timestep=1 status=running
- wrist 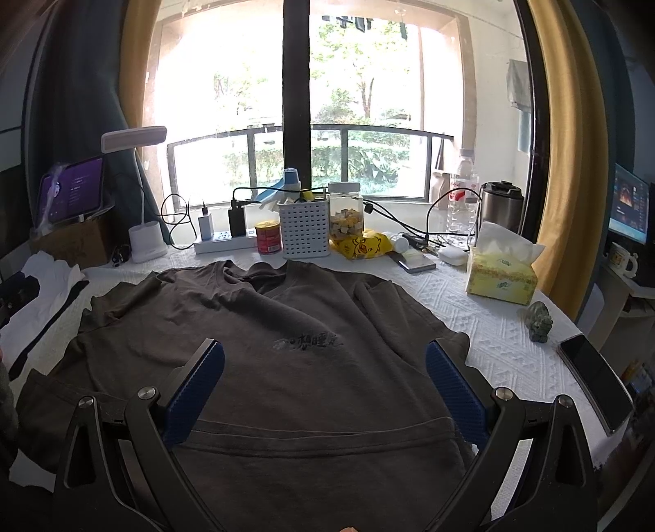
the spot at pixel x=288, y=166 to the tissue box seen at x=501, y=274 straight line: 51.5 cm
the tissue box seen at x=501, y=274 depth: 31.4 cm
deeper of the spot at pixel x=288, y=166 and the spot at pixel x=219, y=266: the spot at pixel x=288, y=166
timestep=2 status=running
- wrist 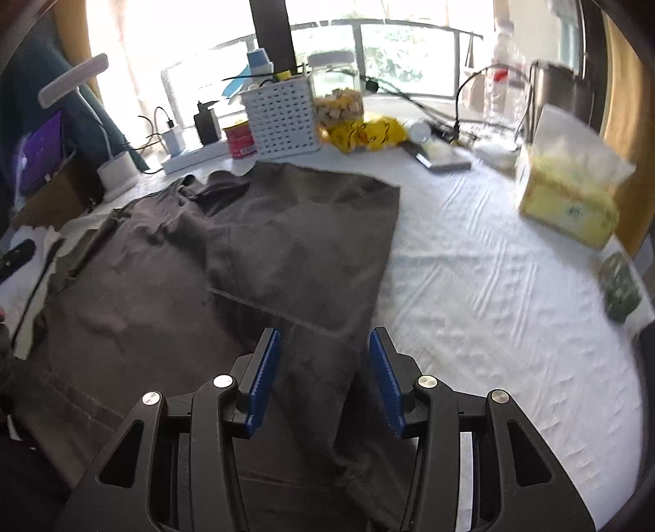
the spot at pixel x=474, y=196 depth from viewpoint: 22.1 cm
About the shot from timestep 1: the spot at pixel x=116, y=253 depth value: 49.4 cm
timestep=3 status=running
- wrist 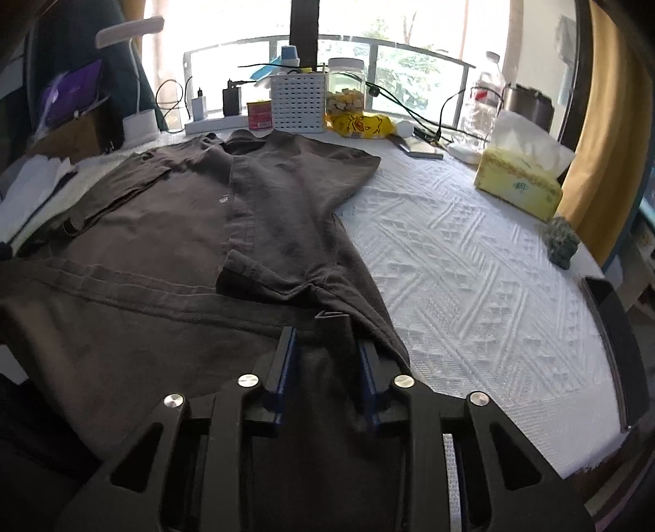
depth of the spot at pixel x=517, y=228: 21.3 cm
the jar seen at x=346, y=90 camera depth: 35.6 cm
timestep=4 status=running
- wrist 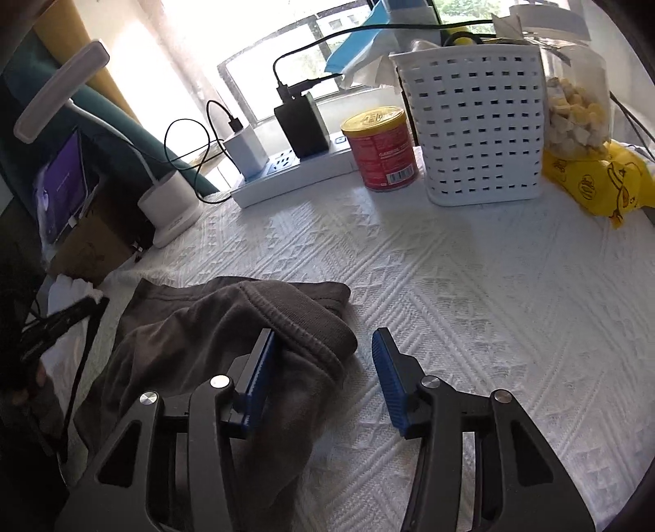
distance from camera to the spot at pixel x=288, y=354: 11.7 cm
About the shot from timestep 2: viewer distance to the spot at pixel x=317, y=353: 13.2 cm
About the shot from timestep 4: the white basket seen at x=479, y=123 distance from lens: 11.3 cm
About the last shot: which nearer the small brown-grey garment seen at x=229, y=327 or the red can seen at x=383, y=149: the small brown-grey garment
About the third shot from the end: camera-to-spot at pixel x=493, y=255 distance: 17.0 cm
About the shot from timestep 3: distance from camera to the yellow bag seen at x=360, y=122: 36.5 cm
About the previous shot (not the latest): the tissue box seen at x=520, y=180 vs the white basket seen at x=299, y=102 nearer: the tissue box
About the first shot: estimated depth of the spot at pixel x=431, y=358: 10.2 cm
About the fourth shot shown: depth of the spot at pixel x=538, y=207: 13.1 cm
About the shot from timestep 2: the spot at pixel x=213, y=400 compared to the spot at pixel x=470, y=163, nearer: the spot at pixel x=213, y=400
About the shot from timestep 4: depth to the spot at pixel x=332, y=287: 15.5 cm
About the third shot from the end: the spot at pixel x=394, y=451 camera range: 10.0 cm
